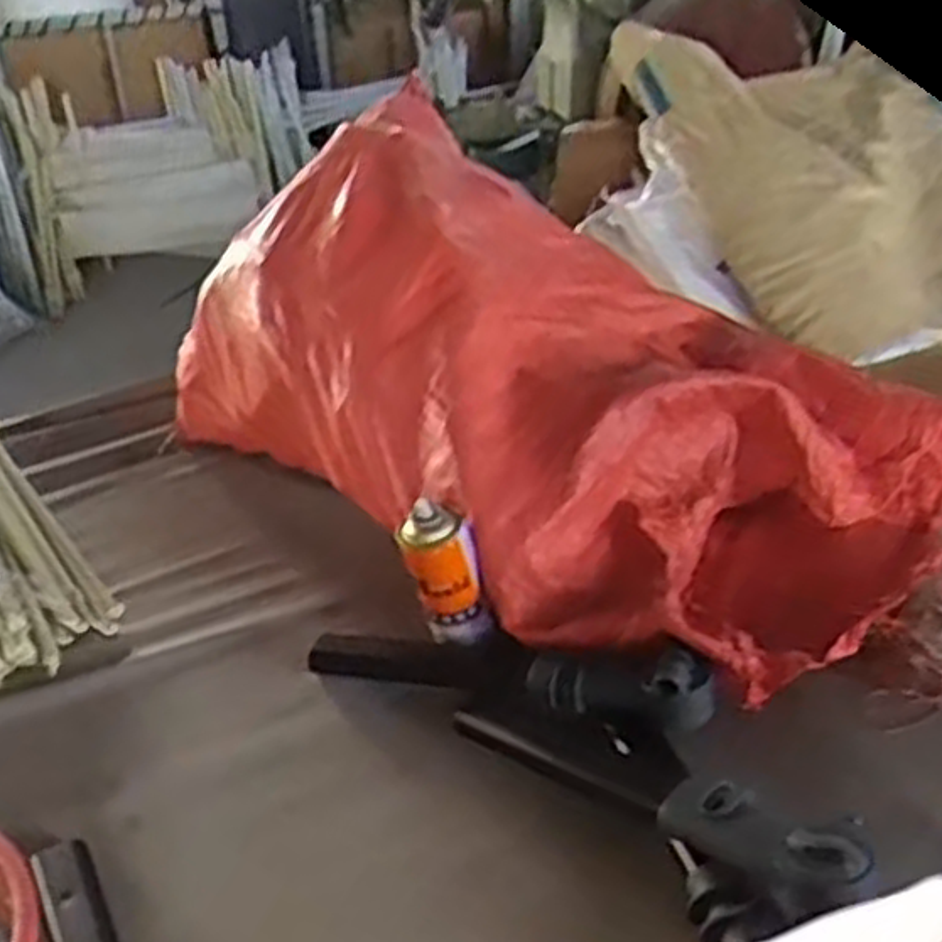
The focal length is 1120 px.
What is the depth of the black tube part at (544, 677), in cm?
105.3
